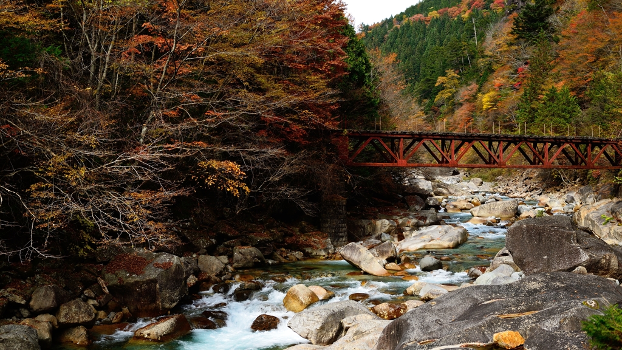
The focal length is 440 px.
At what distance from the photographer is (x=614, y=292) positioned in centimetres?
617

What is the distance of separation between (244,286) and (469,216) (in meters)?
17.6

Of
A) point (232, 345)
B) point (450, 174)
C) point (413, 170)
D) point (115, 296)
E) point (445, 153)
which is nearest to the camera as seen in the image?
point (232, 345)

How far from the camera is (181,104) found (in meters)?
13.2

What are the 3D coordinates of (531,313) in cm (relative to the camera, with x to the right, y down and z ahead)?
(249, 156, 492)

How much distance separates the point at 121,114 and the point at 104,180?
3.49 metres

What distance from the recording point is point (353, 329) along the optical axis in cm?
741

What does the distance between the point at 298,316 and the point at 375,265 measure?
213 inches

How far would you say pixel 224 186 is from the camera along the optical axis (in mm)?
14547

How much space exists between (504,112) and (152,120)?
4015 centimetres

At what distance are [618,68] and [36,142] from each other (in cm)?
3656

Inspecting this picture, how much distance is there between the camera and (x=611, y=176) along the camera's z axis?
26.8 metres

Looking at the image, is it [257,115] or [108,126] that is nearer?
[108,126]

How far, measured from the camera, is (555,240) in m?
11.2

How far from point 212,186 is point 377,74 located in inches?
804

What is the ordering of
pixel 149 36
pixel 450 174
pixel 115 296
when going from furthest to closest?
pixel 450 174
pixel 149 36
pixel 115 296

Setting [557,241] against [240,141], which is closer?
[557,241]

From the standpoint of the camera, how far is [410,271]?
13727 mm

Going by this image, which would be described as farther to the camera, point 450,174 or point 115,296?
point 450,174

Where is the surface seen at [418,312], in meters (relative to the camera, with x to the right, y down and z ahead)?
(1.42, 1.81, 5.74)

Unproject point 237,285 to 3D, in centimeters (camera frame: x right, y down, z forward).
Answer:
(-206, 313, 1228)

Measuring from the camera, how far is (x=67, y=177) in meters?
10.1

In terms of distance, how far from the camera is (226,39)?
49.3 feet
